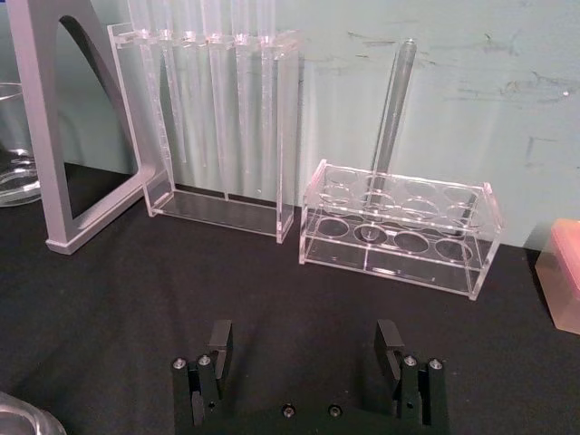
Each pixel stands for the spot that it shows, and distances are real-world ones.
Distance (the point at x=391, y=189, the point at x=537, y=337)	17.1 centimeters
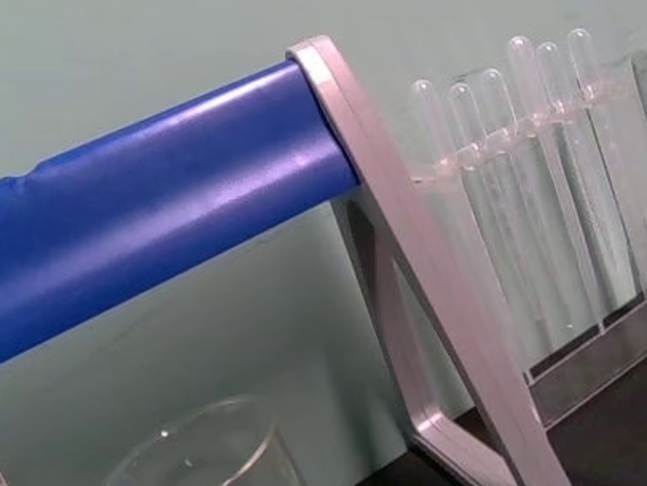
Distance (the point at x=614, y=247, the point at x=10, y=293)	45.4 centimeters
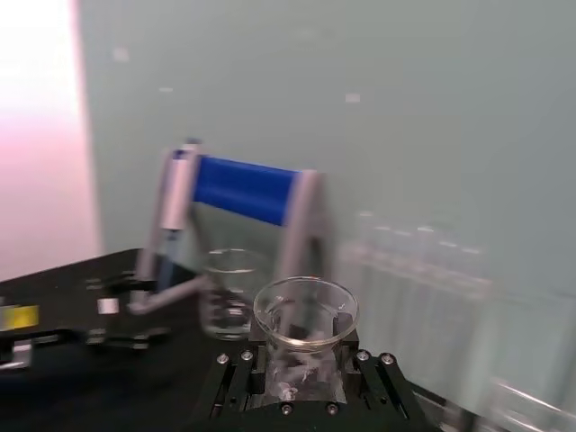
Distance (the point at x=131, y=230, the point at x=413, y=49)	77.0 centimeters
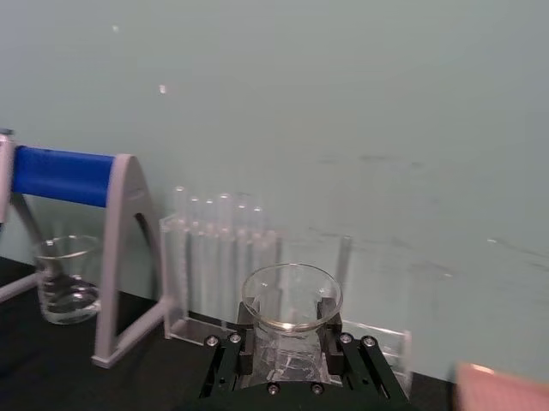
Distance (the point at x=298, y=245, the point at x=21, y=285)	51.5 centimeters
